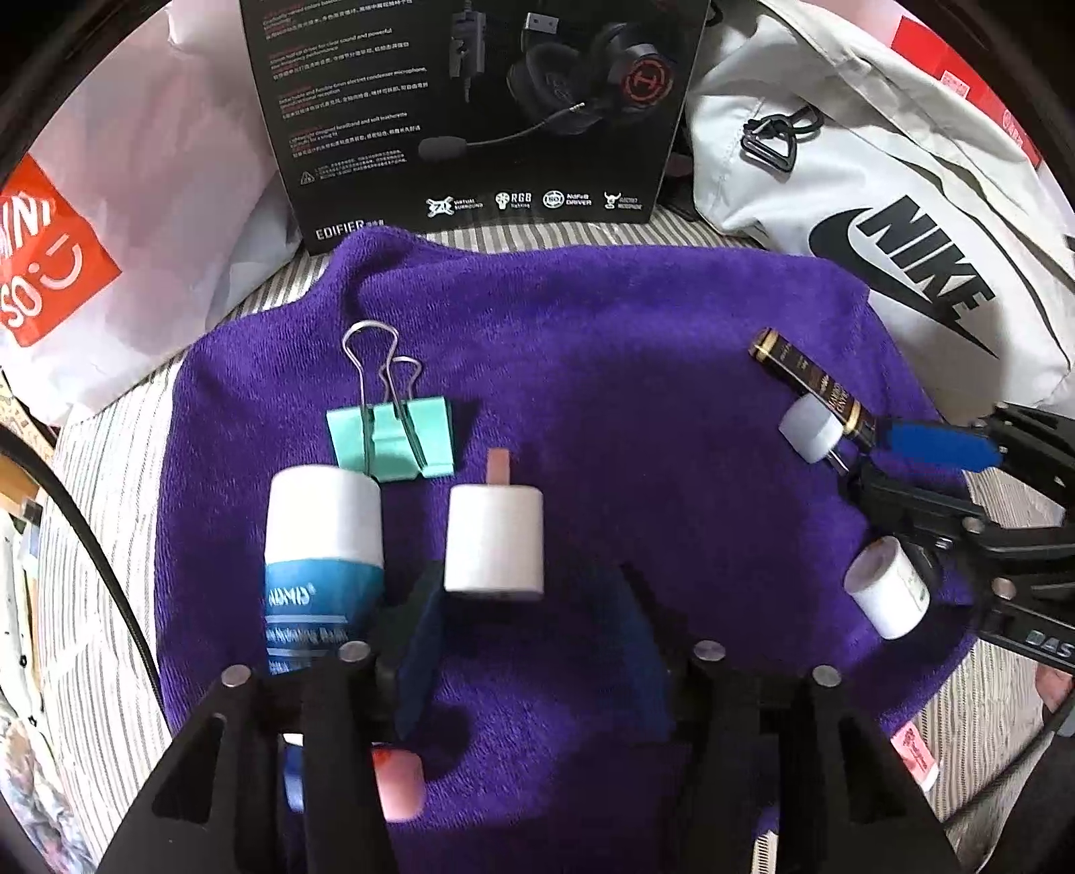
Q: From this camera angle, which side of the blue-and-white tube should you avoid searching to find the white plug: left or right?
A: Left
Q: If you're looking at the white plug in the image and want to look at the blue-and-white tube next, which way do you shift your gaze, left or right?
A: Left
